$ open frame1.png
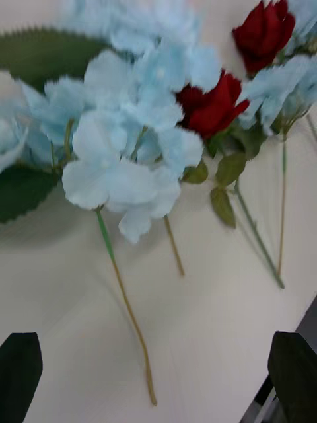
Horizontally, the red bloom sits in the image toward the right.
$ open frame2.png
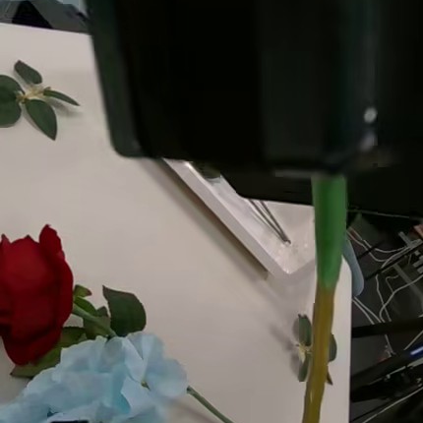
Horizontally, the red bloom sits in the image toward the left.
